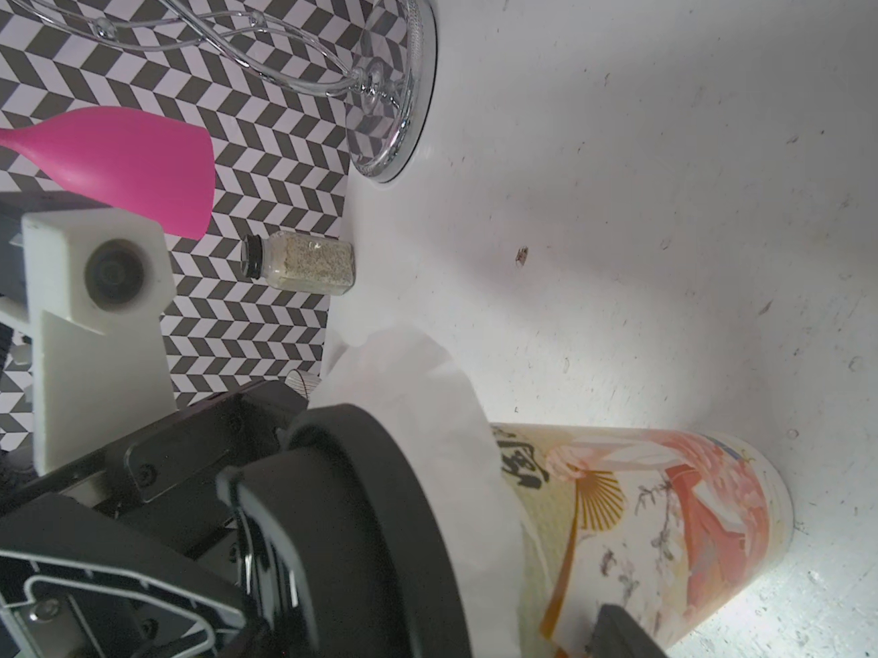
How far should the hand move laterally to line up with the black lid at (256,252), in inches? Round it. Maybe 6 in to the left.
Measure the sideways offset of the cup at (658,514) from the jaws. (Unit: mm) 67 mm to the right, approximately.
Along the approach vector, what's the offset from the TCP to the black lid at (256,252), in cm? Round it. It's 40 cm.
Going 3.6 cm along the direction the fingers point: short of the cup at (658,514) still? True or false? False.
